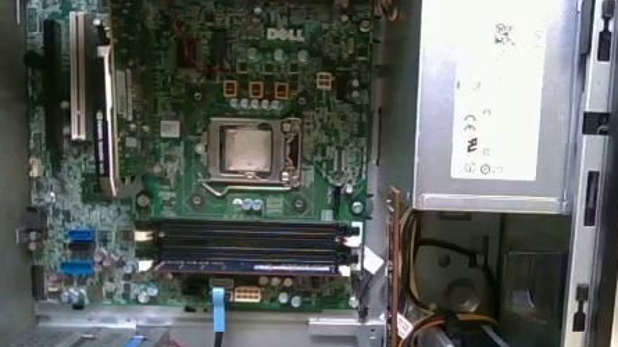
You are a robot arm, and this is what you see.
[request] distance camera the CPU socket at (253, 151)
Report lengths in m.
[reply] Around 0.397 meters.
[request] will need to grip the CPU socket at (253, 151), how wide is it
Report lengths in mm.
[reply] Around 46 millimeters.
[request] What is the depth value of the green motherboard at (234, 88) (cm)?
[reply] Around 39.0 centimeters.
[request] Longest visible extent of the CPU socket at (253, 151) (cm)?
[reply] Around 6.6 centimeters.
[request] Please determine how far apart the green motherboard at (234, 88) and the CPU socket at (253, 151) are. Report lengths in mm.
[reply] Around 47 millimeters.
